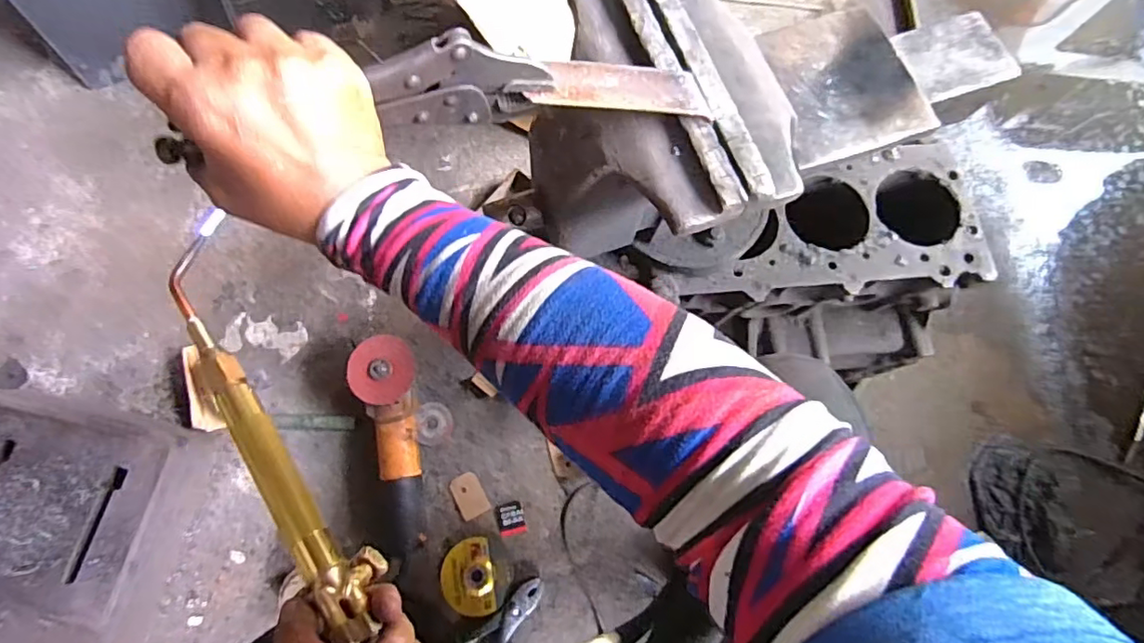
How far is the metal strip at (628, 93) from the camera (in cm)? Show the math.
Opposite edges: (523, 90), (707, 104)
Physical size ≈ 11.4 cm
Size in the image = √((707 − 523)² + (104 − 90)²) = 185 px
Focal length ≈ 570 px
Distance from the camera = focal length × physical size ÷ size in the image = 570 × 11.4 ÷ 185 = 35.1 cm
